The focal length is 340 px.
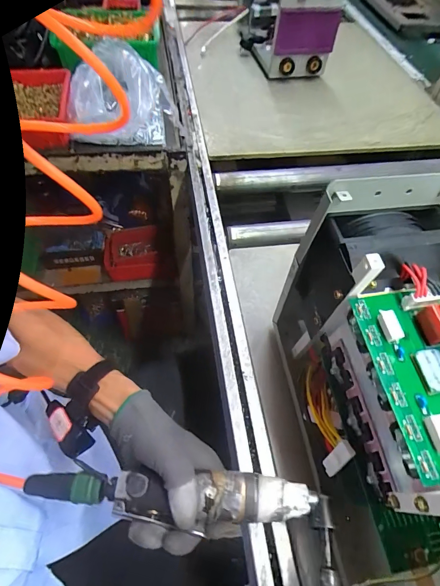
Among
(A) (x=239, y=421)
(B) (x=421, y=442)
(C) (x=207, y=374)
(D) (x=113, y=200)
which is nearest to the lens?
(B) (x=421, y=442)

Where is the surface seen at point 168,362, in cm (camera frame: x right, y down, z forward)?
(-18.6, 24.8, 122.6)

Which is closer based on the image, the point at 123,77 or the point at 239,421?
the point at 239,421

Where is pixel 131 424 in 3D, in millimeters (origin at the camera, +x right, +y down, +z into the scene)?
(-92, 136, 354)

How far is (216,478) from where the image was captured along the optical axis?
0.318 m

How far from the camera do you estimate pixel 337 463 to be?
30.4 cm

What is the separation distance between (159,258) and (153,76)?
17.48 inches

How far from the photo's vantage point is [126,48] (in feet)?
2.251

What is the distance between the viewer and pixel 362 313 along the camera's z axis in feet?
0.917

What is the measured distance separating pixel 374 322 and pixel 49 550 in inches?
16.95

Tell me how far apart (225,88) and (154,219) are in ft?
1.300

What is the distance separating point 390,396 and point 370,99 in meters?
0.805

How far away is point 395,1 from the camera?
1.131 metres

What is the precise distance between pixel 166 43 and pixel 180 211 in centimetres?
51.0

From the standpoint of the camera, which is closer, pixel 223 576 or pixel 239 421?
pixel 239 421

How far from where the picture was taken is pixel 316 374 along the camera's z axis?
37.4 cm

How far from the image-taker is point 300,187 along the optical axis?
2.362 feet

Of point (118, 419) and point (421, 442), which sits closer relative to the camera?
point (421, 442)

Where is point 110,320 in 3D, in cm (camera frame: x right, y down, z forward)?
(-39.2, 10.0, 122.3)

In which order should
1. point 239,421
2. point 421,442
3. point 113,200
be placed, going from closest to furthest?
point 421,442 → point 239,421 → point 113,200

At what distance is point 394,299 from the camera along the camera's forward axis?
283 mm

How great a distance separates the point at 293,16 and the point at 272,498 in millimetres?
918

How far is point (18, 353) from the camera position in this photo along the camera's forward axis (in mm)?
405
